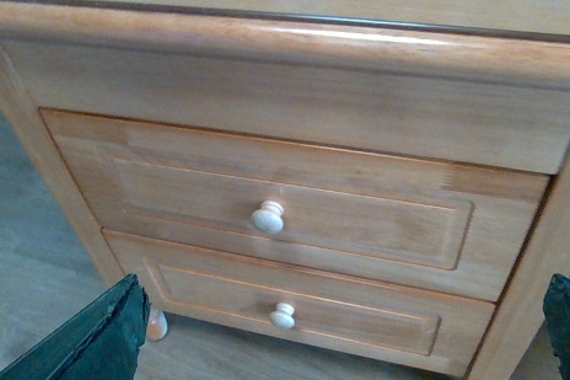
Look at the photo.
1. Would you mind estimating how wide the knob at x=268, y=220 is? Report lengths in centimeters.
approximately 2.3cm
